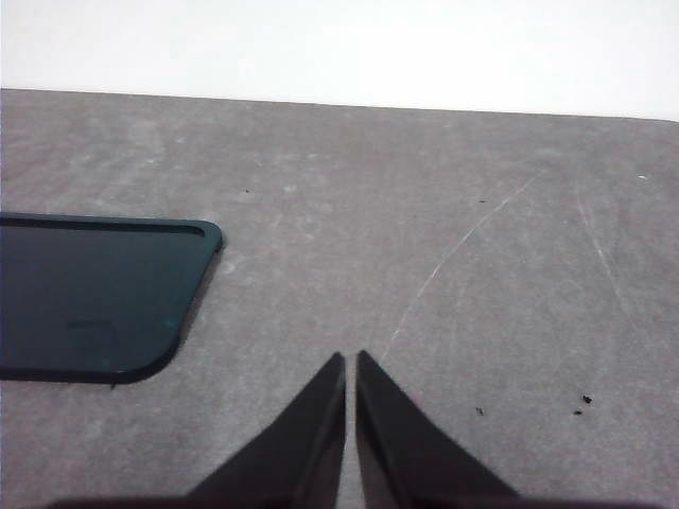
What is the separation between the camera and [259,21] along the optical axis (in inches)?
24.89

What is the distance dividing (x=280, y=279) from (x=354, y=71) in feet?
1.389

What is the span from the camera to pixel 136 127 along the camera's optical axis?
577mm

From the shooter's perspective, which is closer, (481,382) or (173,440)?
(173,440)

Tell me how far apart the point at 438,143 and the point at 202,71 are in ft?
1.129

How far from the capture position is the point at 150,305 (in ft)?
1.004

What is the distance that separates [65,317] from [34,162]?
0.882 feet

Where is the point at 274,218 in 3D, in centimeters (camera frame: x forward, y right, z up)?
(41.4, -6.4, 3.0)

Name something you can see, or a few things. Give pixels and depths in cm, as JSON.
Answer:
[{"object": "black tray", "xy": [89, 296], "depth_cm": 31.2}]

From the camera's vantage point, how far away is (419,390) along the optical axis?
26.4cm

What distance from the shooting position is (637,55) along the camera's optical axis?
645 mm

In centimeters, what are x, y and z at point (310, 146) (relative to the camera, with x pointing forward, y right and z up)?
(56.0, -4.4, 12.5)

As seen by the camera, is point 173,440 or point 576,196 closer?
point 173,440

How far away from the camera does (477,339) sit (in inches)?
11.80

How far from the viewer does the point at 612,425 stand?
0.822 ft

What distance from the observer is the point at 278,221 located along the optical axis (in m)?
0.411

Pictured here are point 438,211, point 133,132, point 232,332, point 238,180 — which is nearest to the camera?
point 232,332

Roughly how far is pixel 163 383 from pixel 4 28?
2.121 feet
